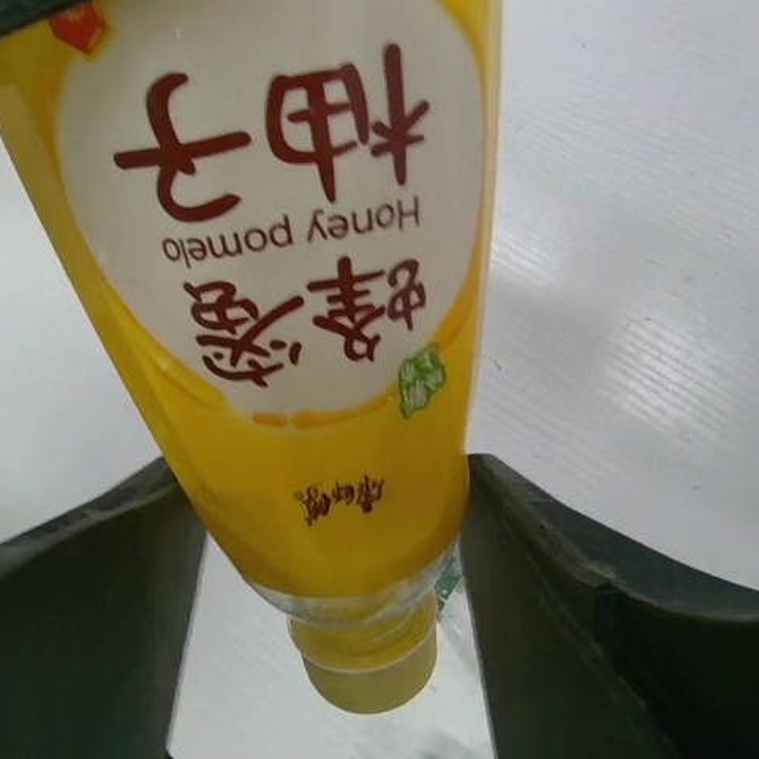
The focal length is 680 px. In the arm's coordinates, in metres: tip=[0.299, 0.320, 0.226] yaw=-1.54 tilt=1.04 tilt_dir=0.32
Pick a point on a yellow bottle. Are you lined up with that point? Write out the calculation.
Yellow bottle: pixel (252, 138)
Going straight down, the gripper lands at: (515, 453)
Gap right in the image ~ 0.029 m (measured parallel to the ground, though from here the point appears left of the landing spot)
Gap up in the image ~ 0.034 m
Image right, in the arm's axes = (cos(yaw), sin(yaw)) = (cos(-1.54), sin(-1.54)) = (0.031, -1.000)
Image up, in the arm's axes = (-sin(yaw), cos(yaw)) = (1.000, 0.031)
Move = gap right * image right + gap up * image up = 0.029 * (0.031, -1.000) + 0.034 * (1.000, 0.031) = (0.035, -0.028) m
New position = tip + move = (0.299, 0.320) + (0.035, -0.028) = (0.334, 0.292) m
Length of the move = sqrt(0.035**2 + (-0.028)**2) = 0.045 m
Lined up (within 0.02 m)? 0.045 >= 0.02, so no
